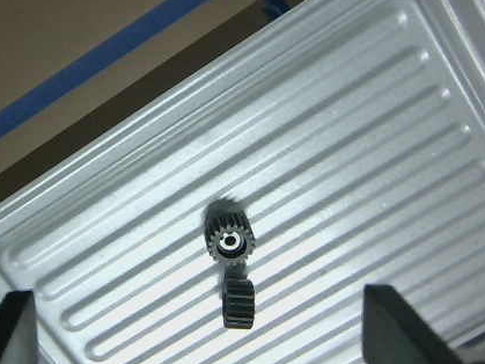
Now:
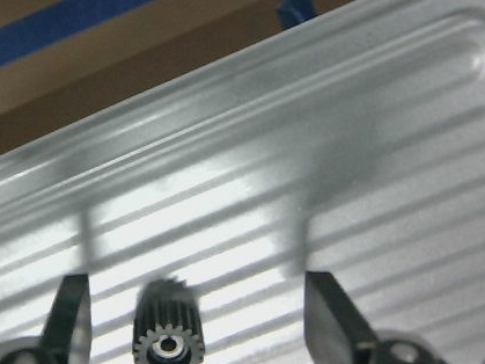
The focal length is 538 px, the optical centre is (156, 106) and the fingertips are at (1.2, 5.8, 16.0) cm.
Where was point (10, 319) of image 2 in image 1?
[123, 243]
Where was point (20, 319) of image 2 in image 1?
[129, 242]
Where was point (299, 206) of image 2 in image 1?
[300, 135]
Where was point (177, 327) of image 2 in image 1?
[234, 226]
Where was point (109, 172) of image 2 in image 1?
[172, 134]
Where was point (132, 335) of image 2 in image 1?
[205, 240]
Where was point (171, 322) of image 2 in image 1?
[229, 224]
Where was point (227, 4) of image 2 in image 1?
[230, 11]
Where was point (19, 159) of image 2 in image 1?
[111, 136]
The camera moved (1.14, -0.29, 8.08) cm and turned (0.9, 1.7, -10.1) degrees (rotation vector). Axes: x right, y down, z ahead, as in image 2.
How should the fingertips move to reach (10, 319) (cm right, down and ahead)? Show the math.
Same point in image 1: (123, 243)
Lens distortion: small
Without the rotation = (123, 243) rotated by (-0.9, -1.7, 10.1) degrees = (82, 243)
Parallax in y = 243 - 319 = -76 px
Pixels from centre = 243 - 106 = 137 px
Depth = (focal length * move down - pixels from centre * move ahead) / parallax = (538 * (-0.29) - 137 * 8.08) / (-76) = (-156.02 - 1106.96) / (-76) = -1262.98 / (-76) = 16.6 cm
Right of the camera = (x - centre x) * depth / focal length = (10 - 156) * 16.6 / 538 = -4.5 cm
Down from the camera = (y - centre y) * depth / focal length = (319 - 106) * 16.6 / 538 = 6.6 cm
Offset = (right, down, depth) - fingertips = (-4.5, 6.6, 16.6) - (1.2, 5.8, 16.0) = (-5.7, 0.8, 0.6) cm
Between the fingers? no
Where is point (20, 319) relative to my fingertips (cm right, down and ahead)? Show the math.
Same point in image 1: (129, 242)
Lens distortion: small
Without the rotation = (129, 242) rotated by (-0.9, -1.7, 10.1) degrees = (89, 243)
Parallax in y = 243 - 319 = -76 px
Pixels from centre = 243 - 106 = 137 px
Depth = (focal length * move down - pixels from centre * move ahead) / parallax = (538 * (-0.29) - 137 * 8.08) / (-76) = (-156.02 - 1106.96) / (-76) = -1262.98 / (-76) = 16.6 cm
Right of the camera = (x - centre x) * depth / focal length = (20 - 156) * 16.6 / 538 = -4.2 cm
Down from the camera = (y - centre y) * depth / focal length = (319 - 106) * 16.6 / 538 = 6.6 cm
Offset = (right, down, depth) - fingertips = (-4.2, 6.6, 16.6) - (1.2, 5.8, 16.0) = (-5.4, 0.8, 0.6) cm
Between the fingers? no
